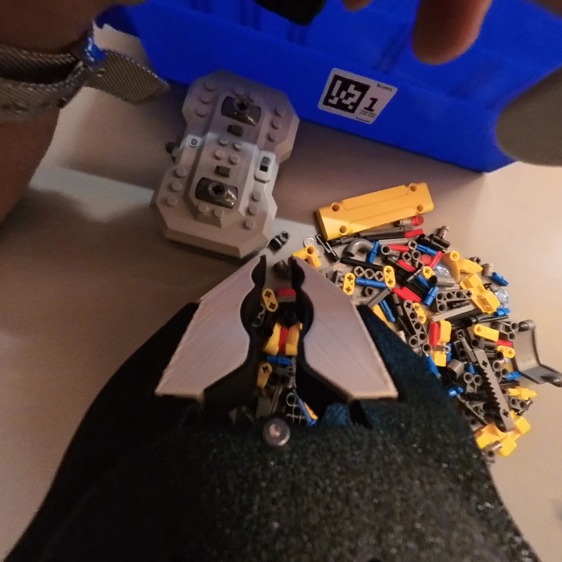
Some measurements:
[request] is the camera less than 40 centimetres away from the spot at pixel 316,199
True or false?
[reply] True.
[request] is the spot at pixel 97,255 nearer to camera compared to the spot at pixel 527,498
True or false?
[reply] True.
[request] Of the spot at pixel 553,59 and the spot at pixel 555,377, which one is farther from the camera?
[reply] The spot at pixel 555,377.
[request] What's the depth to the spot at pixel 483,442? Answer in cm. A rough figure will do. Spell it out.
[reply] Sixteen centimetres.
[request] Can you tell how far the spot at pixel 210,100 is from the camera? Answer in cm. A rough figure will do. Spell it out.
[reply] Thirteen centimetres.
